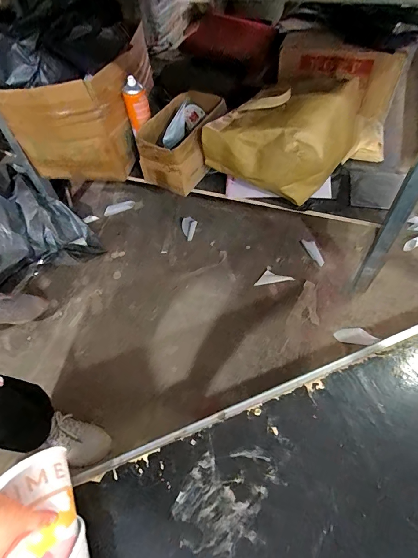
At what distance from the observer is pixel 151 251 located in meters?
1.195

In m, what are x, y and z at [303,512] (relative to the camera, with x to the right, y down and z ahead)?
(0.142, 0.352, 0.503)

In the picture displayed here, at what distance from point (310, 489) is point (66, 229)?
1075 mm

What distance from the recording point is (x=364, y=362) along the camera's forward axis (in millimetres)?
629

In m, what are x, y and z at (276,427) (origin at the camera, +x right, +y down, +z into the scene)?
(0.115, 0.255, 0.572)

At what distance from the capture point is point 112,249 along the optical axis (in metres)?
1.215

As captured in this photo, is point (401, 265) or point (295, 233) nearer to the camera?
point (401, 265)

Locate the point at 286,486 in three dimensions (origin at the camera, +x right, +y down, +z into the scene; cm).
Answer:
(12.1, 32.5, 52.3)

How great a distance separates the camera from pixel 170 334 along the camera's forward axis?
3.306 feet

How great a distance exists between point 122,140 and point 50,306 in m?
0.565

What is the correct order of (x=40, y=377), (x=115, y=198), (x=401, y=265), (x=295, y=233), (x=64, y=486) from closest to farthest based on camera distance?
(x=64, y=486)
(x=40, y=377)
(x=401, y=265)
(x=295, y=233)
(x=115, y=198)

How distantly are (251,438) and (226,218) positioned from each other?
0.869 meters

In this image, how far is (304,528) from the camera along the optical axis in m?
0.492

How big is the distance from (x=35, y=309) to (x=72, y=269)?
194 mm

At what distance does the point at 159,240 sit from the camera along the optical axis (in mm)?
1223

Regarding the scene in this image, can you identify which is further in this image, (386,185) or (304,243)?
(304,243)

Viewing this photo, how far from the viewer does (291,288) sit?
106.0 cm

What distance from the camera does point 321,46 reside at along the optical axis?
3.506 ft

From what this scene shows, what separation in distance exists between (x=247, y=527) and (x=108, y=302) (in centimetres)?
76.1

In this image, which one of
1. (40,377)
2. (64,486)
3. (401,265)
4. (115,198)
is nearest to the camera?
(64,486)

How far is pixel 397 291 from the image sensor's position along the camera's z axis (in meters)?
1.047

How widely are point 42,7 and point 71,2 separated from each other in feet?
0.229
